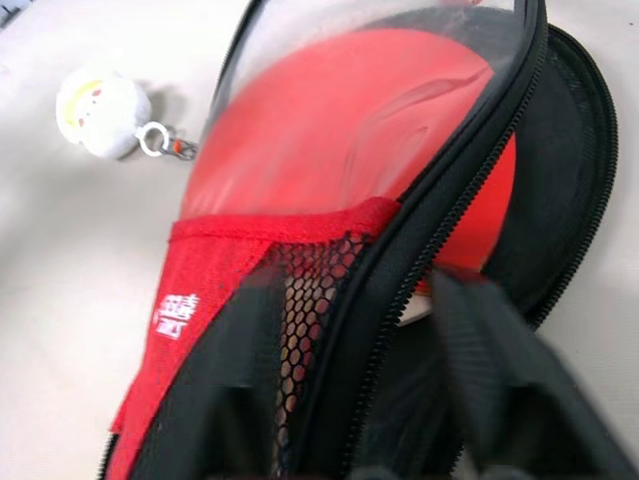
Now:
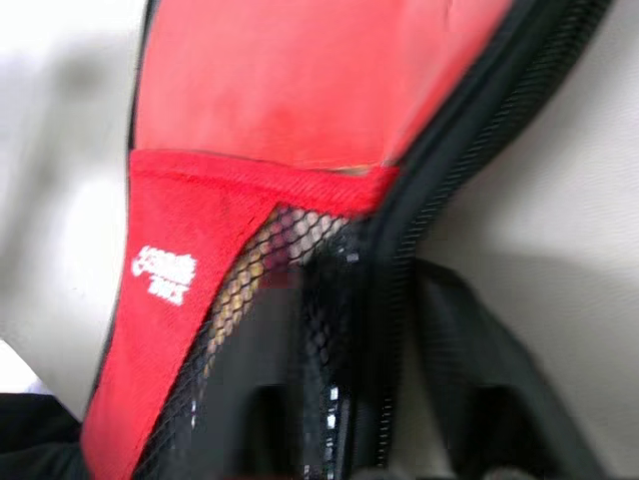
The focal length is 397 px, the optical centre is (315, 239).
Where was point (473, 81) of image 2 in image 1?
moved
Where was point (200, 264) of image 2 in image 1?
moved
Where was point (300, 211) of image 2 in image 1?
moved
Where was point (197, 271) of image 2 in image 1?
moved
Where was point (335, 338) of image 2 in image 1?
moved
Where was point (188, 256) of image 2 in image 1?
moved
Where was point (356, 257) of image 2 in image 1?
moved
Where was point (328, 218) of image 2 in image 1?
moved
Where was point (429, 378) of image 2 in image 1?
on the gripper
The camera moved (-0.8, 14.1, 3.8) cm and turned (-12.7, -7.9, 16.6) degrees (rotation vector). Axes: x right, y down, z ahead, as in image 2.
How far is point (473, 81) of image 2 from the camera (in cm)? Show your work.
In image 1: it moved, so can't triangulate
Depth by eye ≈ 7.2 cm
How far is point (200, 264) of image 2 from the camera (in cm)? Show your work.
In image 1: it moved, so can't triangulate
Depth by eye ≈ 11.6 cm
